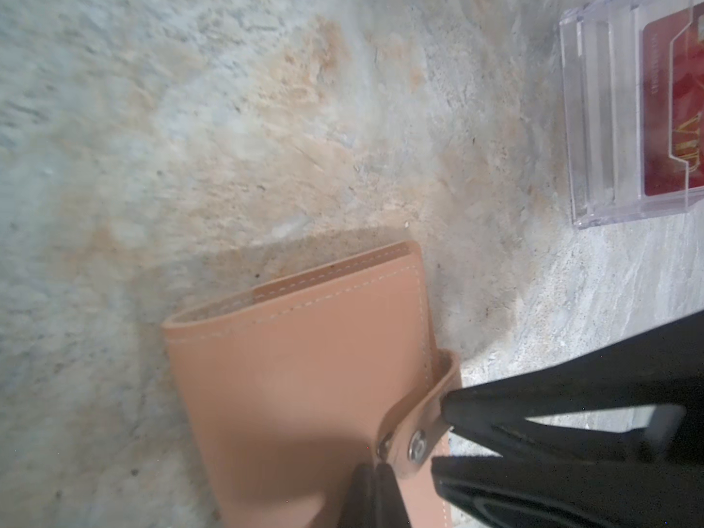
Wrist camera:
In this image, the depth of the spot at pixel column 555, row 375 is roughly 3.5 inches.
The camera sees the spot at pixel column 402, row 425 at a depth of 3.8 inches.
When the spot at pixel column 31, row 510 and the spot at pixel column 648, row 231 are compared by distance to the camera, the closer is the spot at pixel column 31, row 510.
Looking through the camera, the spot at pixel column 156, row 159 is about 2.9 inches away.
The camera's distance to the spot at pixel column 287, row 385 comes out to 3.0 inches.
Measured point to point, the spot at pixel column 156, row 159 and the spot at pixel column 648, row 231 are 13.9 inches apart.
